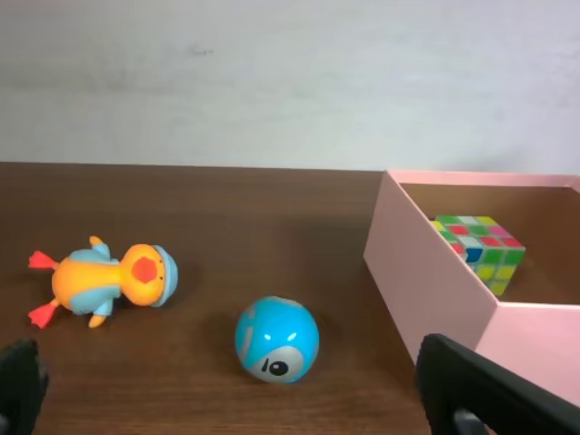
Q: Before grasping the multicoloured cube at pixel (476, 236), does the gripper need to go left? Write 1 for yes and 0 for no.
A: 0
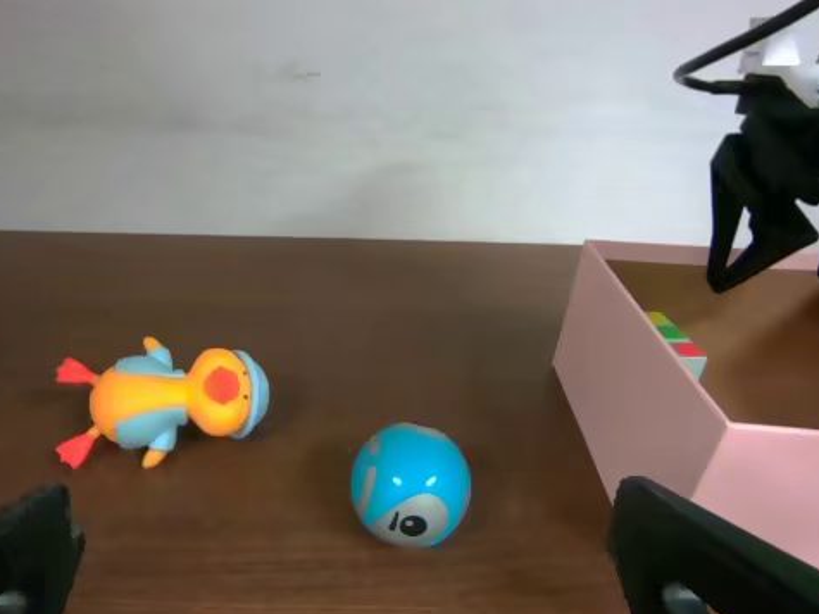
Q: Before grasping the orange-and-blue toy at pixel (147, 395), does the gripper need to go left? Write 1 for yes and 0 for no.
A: 1
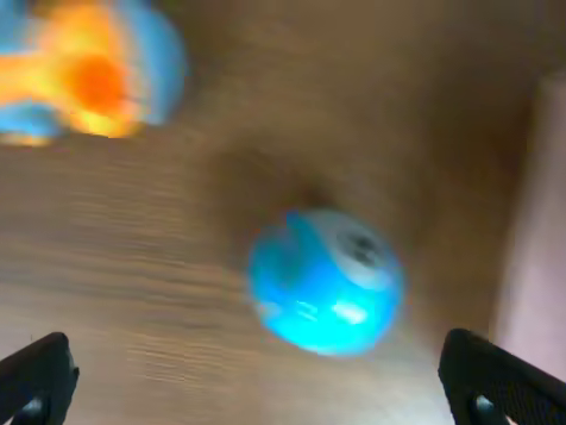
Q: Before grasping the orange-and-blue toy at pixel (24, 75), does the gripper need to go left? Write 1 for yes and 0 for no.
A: 1
